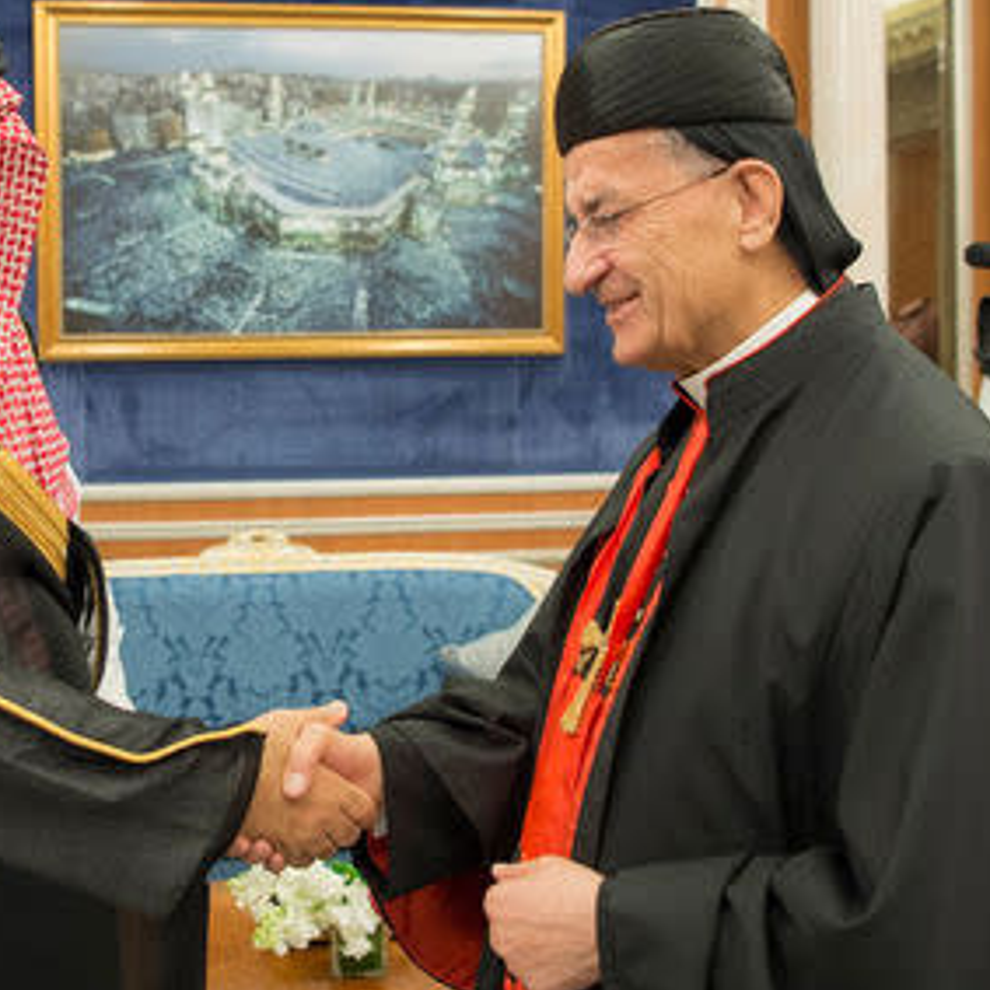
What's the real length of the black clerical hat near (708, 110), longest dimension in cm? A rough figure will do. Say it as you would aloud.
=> thirty-two centimetres
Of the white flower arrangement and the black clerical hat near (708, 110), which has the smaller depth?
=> the black clerical hat
